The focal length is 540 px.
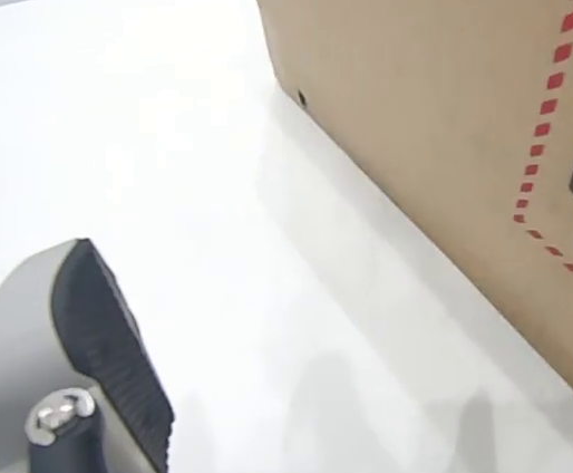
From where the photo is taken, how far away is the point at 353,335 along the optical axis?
0.23 meters

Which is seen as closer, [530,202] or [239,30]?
[530,202]

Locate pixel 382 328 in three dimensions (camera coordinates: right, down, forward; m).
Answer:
(0.042, 0.040, 0.229)

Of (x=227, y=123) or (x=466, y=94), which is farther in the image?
(x=227, y=123)

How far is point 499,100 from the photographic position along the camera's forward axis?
0.15 meters

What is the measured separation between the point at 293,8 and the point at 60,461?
212mm

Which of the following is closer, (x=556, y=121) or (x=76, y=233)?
(x=556, y=121)

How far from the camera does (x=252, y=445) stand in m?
0.21

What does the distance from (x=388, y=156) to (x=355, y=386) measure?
4.00 inches

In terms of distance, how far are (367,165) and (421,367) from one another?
0.345 feet

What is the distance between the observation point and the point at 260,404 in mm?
221

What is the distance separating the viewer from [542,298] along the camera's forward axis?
187 millimetres

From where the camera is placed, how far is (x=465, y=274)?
0.767ft

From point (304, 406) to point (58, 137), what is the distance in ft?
0.74

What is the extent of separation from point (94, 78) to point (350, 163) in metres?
0.19

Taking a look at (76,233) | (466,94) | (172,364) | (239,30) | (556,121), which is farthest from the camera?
(239,30)

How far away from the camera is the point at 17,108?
357mm

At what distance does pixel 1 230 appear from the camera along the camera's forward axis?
30.1 centimetres

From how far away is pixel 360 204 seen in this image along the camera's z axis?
0.27 metres

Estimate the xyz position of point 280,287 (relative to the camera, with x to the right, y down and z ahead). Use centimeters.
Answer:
(-0.2, 2.4, 25.1)

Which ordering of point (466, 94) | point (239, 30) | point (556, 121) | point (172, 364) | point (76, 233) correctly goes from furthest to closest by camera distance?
point (239, 30), point (76, 233), point (172, 364), point (466, 94), point (556, 121)

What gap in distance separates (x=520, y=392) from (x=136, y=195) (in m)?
0.22

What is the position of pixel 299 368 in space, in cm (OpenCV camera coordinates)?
(0.6, 5.6, 22.6)
